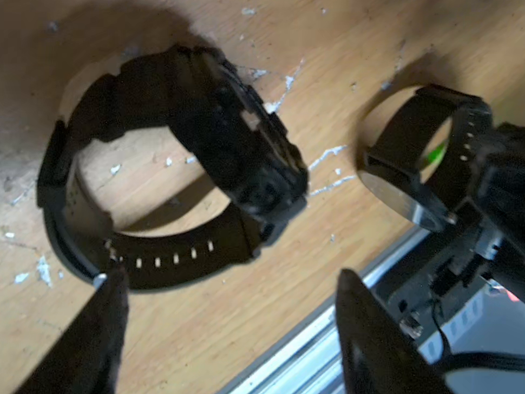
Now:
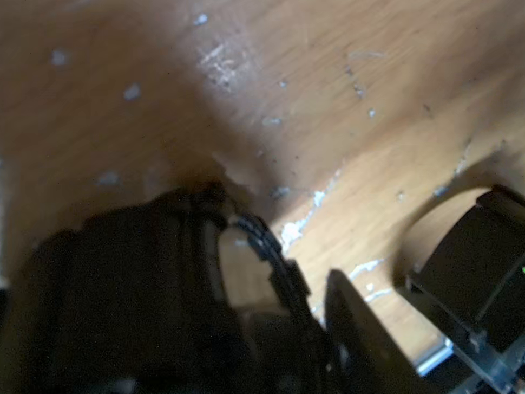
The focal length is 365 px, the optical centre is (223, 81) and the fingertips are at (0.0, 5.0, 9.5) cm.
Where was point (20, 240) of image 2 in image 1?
[69, 95]
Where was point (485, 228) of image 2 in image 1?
[422, 107]
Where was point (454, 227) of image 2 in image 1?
[399, 110]
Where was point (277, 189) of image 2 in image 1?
[257, 71]
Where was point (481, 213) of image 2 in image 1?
[418, 98]
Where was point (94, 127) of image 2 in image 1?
[122, 5]
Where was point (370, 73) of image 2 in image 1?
out of view
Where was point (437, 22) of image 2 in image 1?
out of view
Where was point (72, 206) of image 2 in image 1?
[106, 70]
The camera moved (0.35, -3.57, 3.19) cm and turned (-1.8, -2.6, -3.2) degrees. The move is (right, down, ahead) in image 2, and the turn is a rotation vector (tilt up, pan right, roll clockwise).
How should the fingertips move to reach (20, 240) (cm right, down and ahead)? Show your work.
Match in image 1: (69, 95)
Lens distortion: small
Without the rotation = (69, 95) rotated by (1.8, 2.6, 3.2) degrees = (88, 75)
Disparity in y = 75 - 240 = -165 px
Pixels from centre = 75 - 81 = -6 px
Depth = (focal length * move down - pixels from centre * move ahead) / disparity = (365 * (-3.57) - (-6) * 3.19) / (-165) = (-1303.05 - (-19.14)) / (-165) = -1283.91 / (-165) = 7.8 cm
Right of the camera ~ -4.3 cm
Down from the camera ~ 3.2 cm
From the fingertips = (right, down, depth) - fingertips = (-4.3, 3.2, 7.8) - (0.0, 5.0, 9.5) = (-4.3, -1.8, -1.7) cm
If I closed now, would that point be between the fingertips? no
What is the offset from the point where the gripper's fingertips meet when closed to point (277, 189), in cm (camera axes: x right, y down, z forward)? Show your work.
Match in image 1: (257, 71)
Lens distortion: small
Without the rotation = (257, 71) rotated by (1.8, 2.6, 3.2) degrees = (275, 62)
Disparity in y = 62 - 189 = -127 px
Pixels from centre = 62 - 81 = -19 px
Depth = (focal length * move down - pixels from centre * move ahead) / disparity = (365 * (-3.57) - (-19) * 3.19) / (-127) = (-1303.05 - (-60.61)) / (-127) = -1242.44 / (-127) = 9.8 cm
Right of the camera ~ 1.5 cm
Down from the camera ~ 2.7 cm
From the fingertips = (right, down, depth) - fingertips = (1.5, 2.7, 9.8) - (0.0, 5.0, 9.5) = (1.5, -2.3, 0.3) cm
If I closed now, would that point be between the fingertips? no
